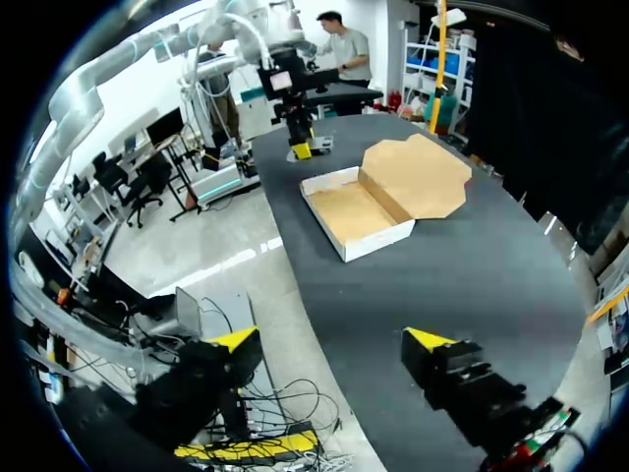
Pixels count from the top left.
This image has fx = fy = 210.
[request] From the camera, how far is the spot at pixel (455, 339)? A rough figure will do.
[reply] 25 cm
[request] What distance is the spot at pixel (266, 173) from the camera at? A rough figure will do.
[reply] 53 cm
[request] What's the depth to the spot at pixel (353, 130)? A rough figure will do.
[reply] 69 cm
[request] depth from camera for the spot at pixel (240, 180)
A rough figure will do.
[reply] 158 cm
[request] Tell me the distance from the viewpoint to the spot at pixel (216, 214). A rough figure will do.
[reply] 160 cm
